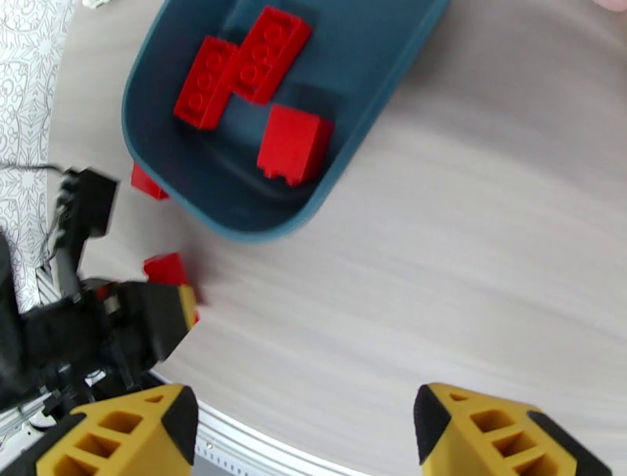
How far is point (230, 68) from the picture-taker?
19.3 cm

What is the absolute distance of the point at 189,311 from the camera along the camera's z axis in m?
0.243

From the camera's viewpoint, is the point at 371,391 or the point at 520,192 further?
the point at 371,391

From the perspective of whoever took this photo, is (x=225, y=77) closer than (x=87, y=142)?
Yes

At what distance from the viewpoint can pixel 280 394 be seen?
28.2cm

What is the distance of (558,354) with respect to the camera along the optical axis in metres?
0.183

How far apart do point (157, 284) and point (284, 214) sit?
0.339ft

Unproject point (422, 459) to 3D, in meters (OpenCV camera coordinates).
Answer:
(0.034, 0.066, 0.079)

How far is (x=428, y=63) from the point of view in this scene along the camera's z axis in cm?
17.4

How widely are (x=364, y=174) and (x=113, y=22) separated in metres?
0.335

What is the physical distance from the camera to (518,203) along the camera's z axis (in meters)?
0.176

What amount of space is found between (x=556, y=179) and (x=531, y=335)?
11.1 centimetres

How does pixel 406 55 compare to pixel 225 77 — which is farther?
pixel 225 77

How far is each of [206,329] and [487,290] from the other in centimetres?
24.3

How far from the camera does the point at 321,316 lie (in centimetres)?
24.5

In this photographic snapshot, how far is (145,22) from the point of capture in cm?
23.5

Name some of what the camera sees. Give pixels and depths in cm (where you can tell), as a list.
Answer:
- dark teal tray [376,94]
- counter [470,235]: 19.3 cm

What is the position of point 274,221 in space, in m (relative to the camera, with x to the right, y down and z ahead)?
(-0.021, -0.012, 0.190)
